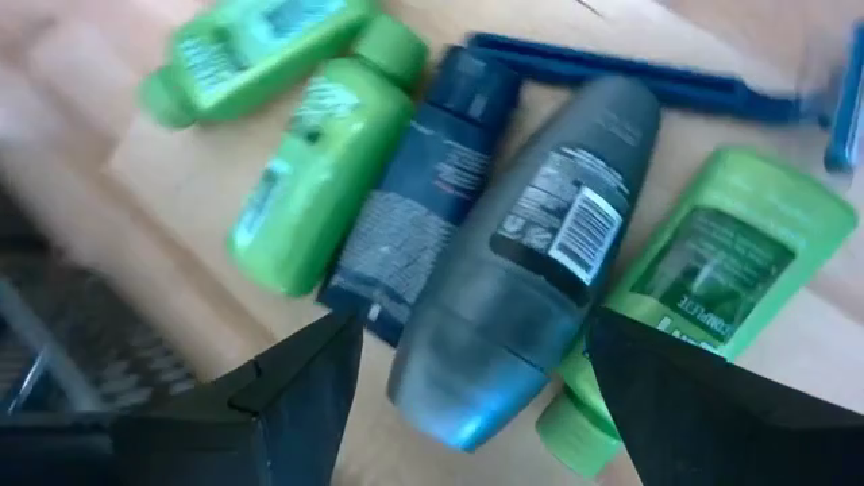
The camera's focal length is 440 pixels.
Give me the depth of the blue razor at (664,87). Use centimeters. Looking through the camera, the blue razor at (664,87) is about 13.3 centimeters away.
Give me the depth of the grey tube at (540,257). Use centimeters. Looking through the camera, the grey tube at (540,257) is about 11.1 centimeters away.
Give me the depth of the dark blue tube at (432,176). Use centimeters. Looking through the camera, the dark blue tube at (432,176) is about 13.9 centimeters away.
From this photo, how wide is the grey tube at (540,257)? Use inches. The real-world width of the grey tube at (540,257) is close to 1.6 inches.
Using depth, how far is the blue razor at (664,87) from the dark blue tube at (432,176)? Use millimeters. The direct distance between the blue razor at (664,87) and the dark blue tube at (432,176) works out to 76 millimeters.
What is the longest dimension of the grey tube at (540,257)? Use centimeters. Lengthwise, the grey tube at (540,257) comes in at around 11.3 centimeters.
